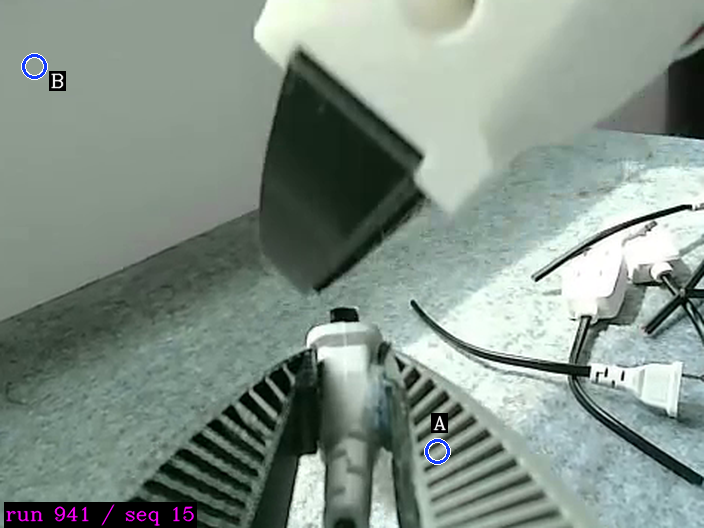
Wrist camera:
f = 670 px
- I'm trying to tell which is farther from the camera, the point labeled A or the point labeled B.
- the point labeled B
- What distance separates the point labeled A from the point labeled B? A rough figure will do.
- 0.43 metres
